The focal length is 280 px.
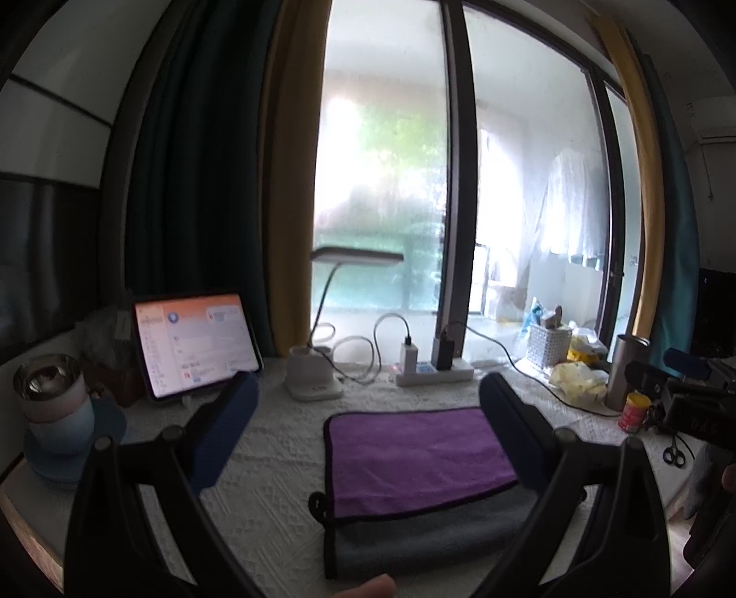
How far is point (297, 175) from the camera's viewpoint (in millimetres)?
513

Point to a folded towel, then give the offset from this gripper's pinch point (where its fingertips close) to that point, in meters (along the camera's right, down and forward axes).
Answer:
(413, 455), offset (0.066, 0.181, 0.210)

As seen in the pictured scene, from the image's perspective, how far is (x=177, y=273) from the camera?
0.519 meters

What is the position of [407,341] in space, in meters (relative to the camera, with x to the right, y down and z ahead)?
(0.088, 0.090, 0.585)

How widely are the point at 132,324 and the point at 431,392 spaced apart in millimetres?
576

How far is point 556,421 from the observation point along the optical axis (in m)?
0.394

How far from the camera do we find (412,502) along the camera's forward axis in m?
0.254

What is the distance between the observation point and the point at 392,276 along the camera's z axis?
2.539 feet

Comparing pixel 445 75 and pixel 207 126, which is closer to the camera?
pixel 207 126

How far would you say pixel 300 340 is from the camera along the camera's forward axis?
0.617 meters

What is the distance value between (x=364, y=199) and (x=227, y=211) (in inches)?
14.33

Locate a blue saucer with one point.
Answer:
[112, 422]

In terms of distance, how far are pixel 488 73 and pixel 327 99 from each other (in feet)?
1.833

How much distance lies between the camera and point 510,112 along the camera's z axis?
700mm

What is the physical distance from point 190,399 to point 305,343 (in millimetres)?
293

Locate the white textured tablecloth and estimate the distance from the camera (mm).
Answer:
(275, 450), 331 mm

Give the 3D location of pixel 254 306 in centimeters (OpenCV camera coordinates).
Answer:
(-23.5, 1.8, 56.2)

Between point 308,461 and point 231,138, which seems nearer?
point 308,461

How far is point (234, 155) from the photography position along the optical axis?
0.456 m

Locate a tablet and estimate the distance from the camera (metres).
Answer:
(193, 340), 0.435 metres

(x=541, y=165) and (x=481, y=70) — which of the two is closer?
(x=481, y=70)
